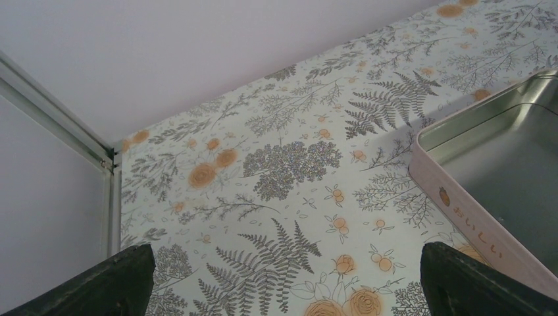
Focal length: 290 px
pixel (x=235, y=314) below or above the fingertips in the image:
below
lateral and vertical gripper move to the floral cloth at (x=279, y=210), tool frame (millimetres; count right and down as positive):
[-5, 126]
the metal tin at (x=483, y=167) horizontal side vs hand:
right
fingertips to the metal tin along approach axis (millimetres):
208
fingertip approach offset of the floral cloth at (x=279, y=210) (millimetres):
206
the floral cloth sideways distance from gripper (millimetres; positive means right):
-5
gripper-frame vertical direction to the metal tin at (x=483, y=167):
down
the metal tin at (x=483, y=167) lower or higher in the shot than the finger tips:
higher
